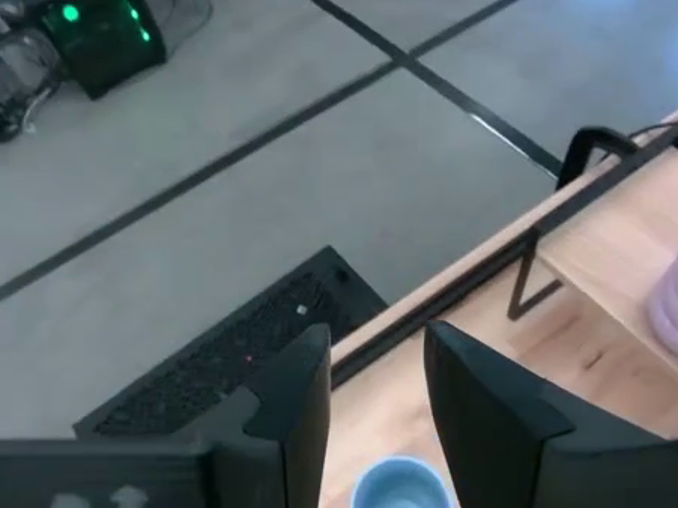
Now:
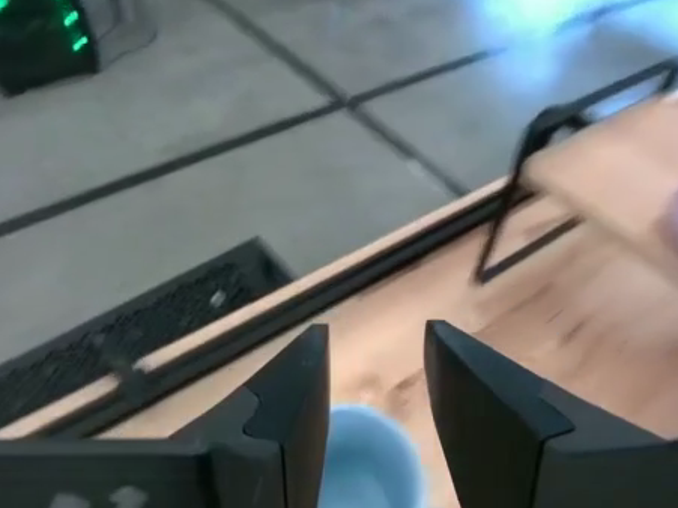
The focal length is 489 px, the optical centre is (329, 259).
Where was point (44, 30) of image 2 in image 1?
[114, 32]
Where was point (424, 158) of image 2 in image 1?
[483, 111]
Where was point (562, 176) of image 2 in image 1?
[566, 260]
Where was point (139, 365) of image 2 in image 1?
hidden
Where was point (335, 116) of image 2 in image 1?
[394, 75]
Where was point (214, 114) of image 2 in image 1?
[276, 90]
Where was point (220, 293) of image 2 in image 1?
[303, 305]
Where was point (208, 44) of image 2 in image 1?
[262, 12]
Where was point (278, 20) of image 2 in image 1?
out of view
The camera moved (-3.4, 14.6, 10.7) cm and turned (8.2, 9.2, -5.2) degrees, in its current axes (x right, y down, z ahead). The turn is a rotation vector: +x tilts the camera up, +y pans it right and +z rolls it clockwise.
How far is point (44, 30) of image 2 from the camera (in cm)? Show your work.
Same point in image 1: (114, 32)
Lens distortion: small
Corrected for the turn = (114, 32) rotated by (-8.2, -9.2, 5.2) degrees = (49, 75)
Disparity in y = 75 − 30 = 45 px
Pixels from centre = 75 − 259 = -184 px
Depth = (focal length × move down − pixels from centre × move ahead) / disparity = (489 × 14.6 − (-184) × 10.7) / 45 = (7139.4 − (-1968.8)) / 45 = 9108.2 / 45 = 202.4 cm
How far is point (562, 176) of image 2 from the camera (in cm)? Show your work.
Same point in image 1: (566, 260)
Lens distortion: small
Corrected for the turn = (566, 260) rotated by (-8.2, -9.2, 5.2) degrees = (474, 345)
Disparity in y = 345 − 176 = 169 px
Pixels from centre = 345 − 259 = 86 px
Depth = (focal length × move down − pixels from centre × move ahead) / disparity = (489 × 14.6 − 86 × 10.7) / 169 = (7139.4 − 920.2) / 169 = 6219.2 / 169 = 36.8 cm
